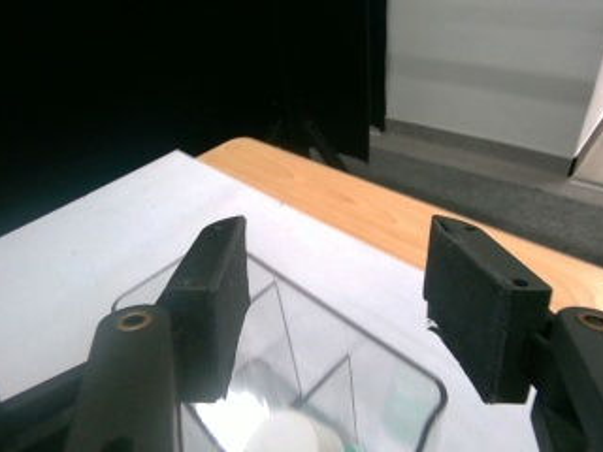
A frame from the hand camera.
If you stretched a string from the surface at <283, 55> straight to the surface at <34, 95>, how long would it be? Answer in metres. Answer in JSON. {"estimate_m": 0.719}
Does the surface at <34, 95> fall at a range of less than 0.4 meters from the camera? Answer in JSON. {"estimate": false}
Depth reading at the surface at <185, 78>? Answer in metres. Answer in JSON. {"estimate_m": 1.056}
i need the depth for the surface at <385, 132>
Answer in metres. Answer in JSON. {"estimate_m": 1.922}
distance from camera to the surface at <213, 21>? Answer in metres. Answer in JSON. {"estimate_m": 1.065}
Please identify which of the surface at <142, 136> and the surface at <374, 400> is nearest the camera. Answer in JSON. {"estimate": "surface at <374, 400>"}
